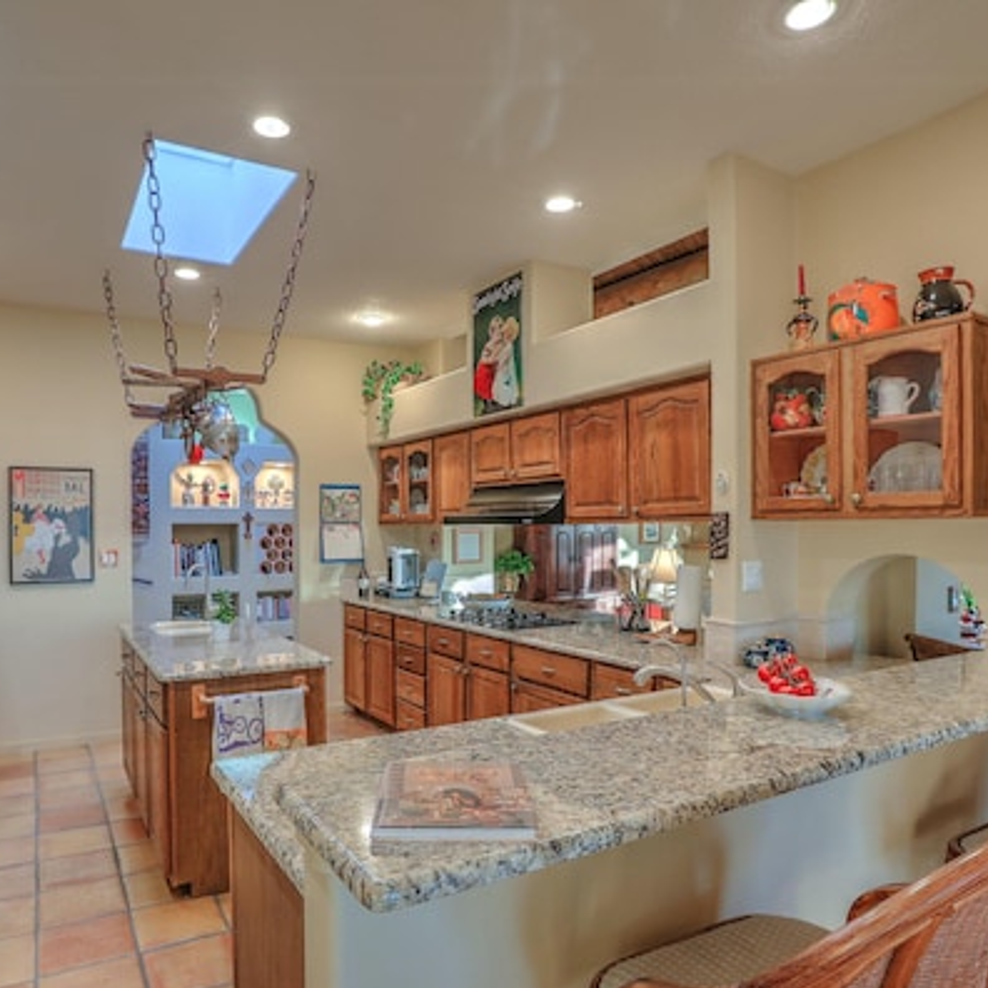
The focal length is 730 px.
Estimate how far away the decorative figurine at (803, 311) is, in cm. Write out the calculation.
Endpoints: (806, 268), (791, 346)
Physical span ≈ 29.9 cm
Apparent span = √((806 − 791)² + (346 − 268)²) = 79 px
Distance = focal length × physical span ÷ apparent span = 730 × 29.9 ÷ 79 = 276.3 cm
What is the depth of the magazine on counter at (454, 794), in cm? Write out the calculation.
Endpoints: (376, 801), (535, 801)
Physical span ≈ 21.8 cm
Apparent span = 535 − 376 = 159 px
Distance = focal length × physical span ÷ apparent span = 730 × 21.8 ÷ 159 = 100.1 cm
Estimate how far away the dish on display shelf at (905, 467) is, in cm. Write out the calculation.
Endpoints: (869, 470), (943, 470)
Physical span ≈ 24.6 cm
Apparent span = 943 − 869 = 74 px
Distance = focal length × physical span ÷ apparent span = 730 × 24.6 ÷ 74 = 242.7 cm
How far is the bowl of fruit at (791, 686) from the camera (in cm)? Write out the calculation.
Endpoints: (761, 662), (840, 707)
Physical span ≈ 19.3 cm
Apparent span = √((840 − 761)² + (707 − 662)²) = 91 px
Distance = focal length × physical span ÷ apparent span = 730 × 19.3 ÷ 91 = 154.8 cm
